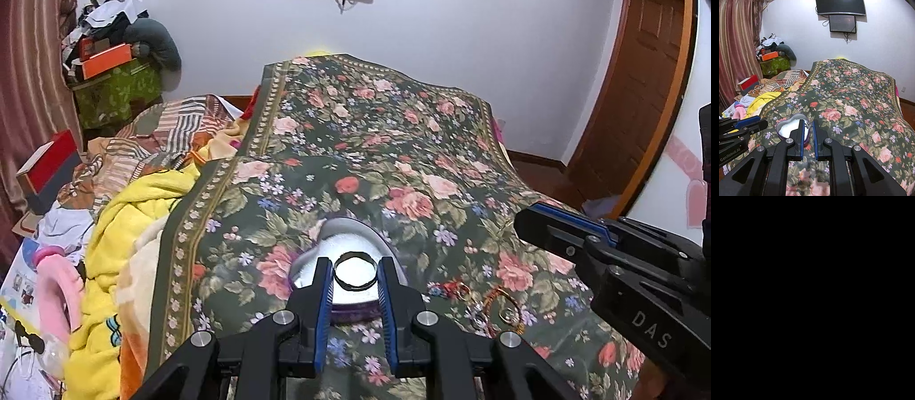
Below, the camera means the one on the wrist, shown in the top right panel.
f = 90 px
Prompt: What distance is the green container at (774, 64) from the camera at? Answer in a sentence.
Response: From the lens, the green container at (774, 64) is about 1.36 meters away.

Prompt: Which one is more distant from the lens: pixel (802, 21) or pixel (792, 65)? Answer in a sentence.
Response: Between pixel (802, 21) and pixel (792, 65), the greater distance from the camera belongs to pixel (792, 65).

Prompt: Quick one: pixel (806, 51) or pixel (738, 142), which is farther out from the camera? Answer in a sentence.
Response: In this photo, of pixel (738, 142) and pixel (806, 51), the more distant one is pixel (806, 51).

Prompt: How far does the camera sit from pixel (834, 165)? Answer in a sentence.
Response: Relative to the camera, pixel (834, 165) sits at a depth of 0.05 meters.

Prompt: how far away is pixel (769, 29) from the camera in this shot
Answer in a sentence.
Response: The distance from the camera to pixel (769, 29) is 1.39 meters.

Prompt: Estimate how far the green container at (774, 64) lies from pixel (772, 29) in the physical scene. Answer in a sentence.
Response: Pixel (772, 29) and the green container at (774, 64) are 0.91 meters apart.

Prompt: Find the depth of pixel (772, 29). Answer in a sentence.
Response: From the viewpoint of this photo, pixel (772, 29) is 1.38 meters away.

